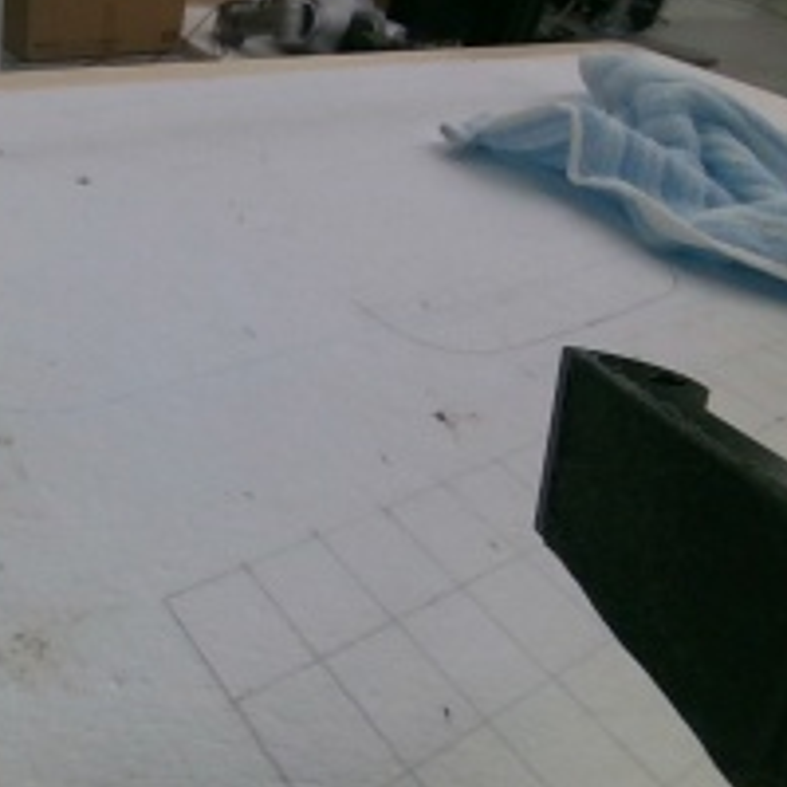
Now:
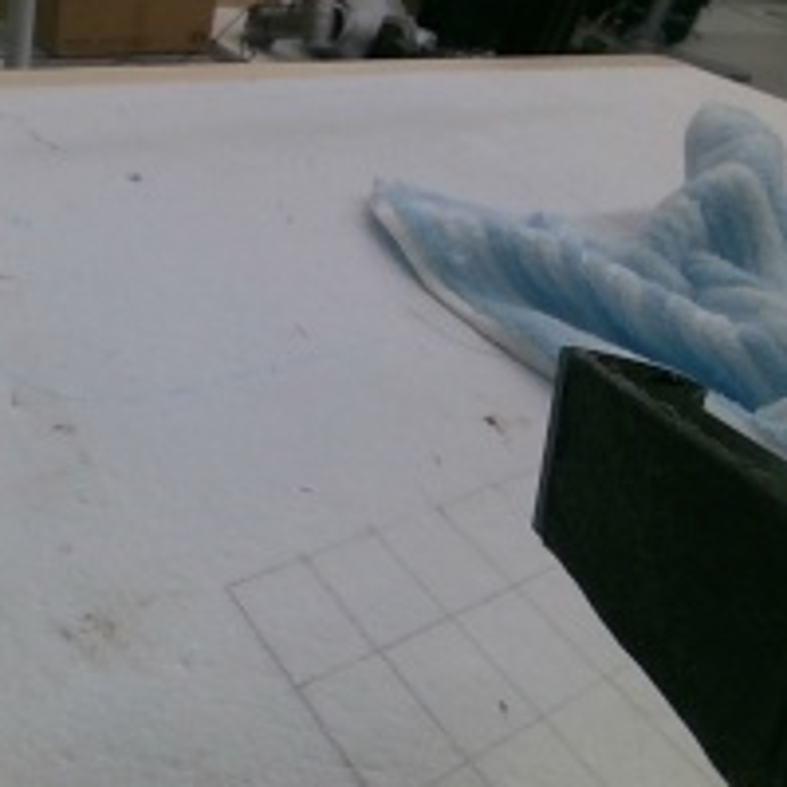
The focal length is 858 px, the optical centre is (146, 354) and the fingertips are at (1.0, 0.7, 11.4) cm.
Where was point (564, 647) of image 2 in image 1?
[511, 648]
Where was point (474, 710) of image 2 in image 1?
[416, 717]
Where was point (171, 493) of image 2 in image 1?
[109, 504]
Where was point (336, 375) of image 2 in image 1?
[284, 376]
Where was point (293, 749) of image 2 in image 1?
[227, 766]
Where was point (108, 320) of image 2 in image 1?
[50, 328]
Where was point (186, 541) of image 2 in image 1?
[124, 553]
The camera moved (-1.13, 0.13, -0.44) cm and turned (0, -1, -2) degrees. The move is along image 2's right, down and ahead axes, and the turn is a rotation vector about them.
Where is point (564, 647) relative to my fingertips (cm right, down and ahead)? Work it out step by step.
Same point in image 1: (511, 648)
Lens distortion: small
Without the rotation = (511, 648) rotated by (0, 1, 2) degrees = (518, 663)
Shift in x = 518 − 564 = -46 px
Pixels from centre = 518 − 146 = 372 px
Depth = (focal length × move right − pixels from centre × move ahead) / shift = (858 × (-1.13) − 372 × (-0.44)) / (-46) = (-969.54 − (-163.68)) / (-46) = -805.86 / (-46) = 17.5 cm
Right of the camera = (x − centre x) × depth / focal length = (564 − 146) × 17.5 / 858 = 8.5 cm
Down from the camera = (y − centre y) × depth / focal length = (647 − 354) × 17.5 / 858 = 6.0 cm
Offset = (right, down, depth) − fingertips = (8.5, 6.0, 17.5) − (1.0, 0.7, 11.4) = (7.5, 5.3, 6.1) cm
Is that point where the fingertips would close? no
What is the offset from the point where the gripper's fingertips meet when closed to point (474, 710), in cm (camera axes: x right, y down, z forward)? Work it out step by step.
Same point in image 1: (416, 717)
Lens distortion: small
Without the rotation = (416, 717) rotated by (0, 1, 2) degrees = (420, 729)
Shift in x = 420 − 474 = -54 px
Pixels from centre = 420 − 146 = 274 px
Depth = (focal length × move right − pixels from centre × move ahead) / shift = (858 × (-1.13) − 274 × (-0.44)) / (-54) = (-969.54 − (-120.56)) / (-54) = -848.98 / (-54) = 15.7 cm
Right of the camera = (x − centre x) × depth / focal length = (474 − 146) × 15.7 / 858 = 6.0 cm
Down from the camera = (y − centre y) × depth / focal length = (710 − 354) × 15.7 / 858 = 6.5 cm
Offset = (right, down, depth) − fingertips = (6.0, 6.5, 15.7) − (1.0, 0.7, 11.4) = (5.0, 5.8, 4.3) cm
Is that point where the fingertips would close? no
